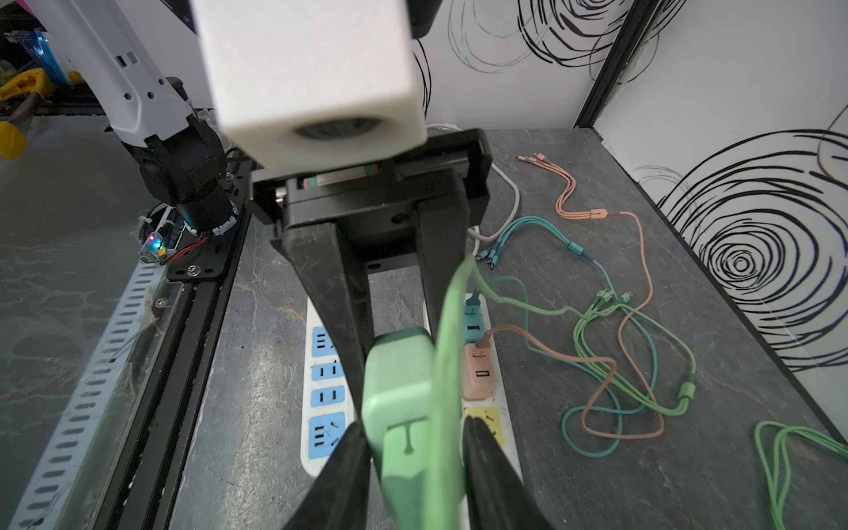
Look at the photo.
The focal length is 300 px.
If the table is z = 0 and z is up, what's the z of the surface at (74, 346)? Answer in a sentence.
Relative to the table, the height of the surface at (74, 346) is 0.000 m.

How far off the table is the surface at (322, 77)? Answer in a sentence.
Measured up from the table, the surface at (322, 77) is at 0.331 m.

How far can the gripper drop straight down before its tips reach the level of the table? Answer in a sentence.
The fingertips are 0.245 m off the table.

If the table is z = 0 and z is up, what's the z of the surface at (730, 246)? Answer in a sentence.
Measured up from the table, the surface at (730, 246) is at 0.021 m.

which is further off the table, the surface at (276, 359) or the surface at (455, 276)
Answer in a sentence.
Of the surface at (276, 359) and the surface at (455, 276), the surface at (455, 276) is higher.

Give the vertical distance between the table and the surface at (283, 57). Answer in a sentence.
The surface at (283, 57) is 0.332 m above the table.

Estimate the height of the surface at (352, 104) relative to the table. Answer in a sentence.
The surface at (352, 104) is 0.328 m above the table.

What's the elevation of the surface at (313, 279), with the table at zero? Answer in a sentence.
Relative to the table, the height of the surface at (313, 279) is 0.259 m.

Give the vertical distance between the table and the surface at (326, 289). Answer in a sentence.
Measured up from the table, the surface at (326, 289) is at 0.257 m.

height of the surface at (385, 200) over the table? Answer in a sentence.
Relative to the table, the height of the surface at (385, 200) is 0.273 m.

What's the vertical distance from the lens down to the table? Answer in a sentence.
The camera is 0.351 m above the table.

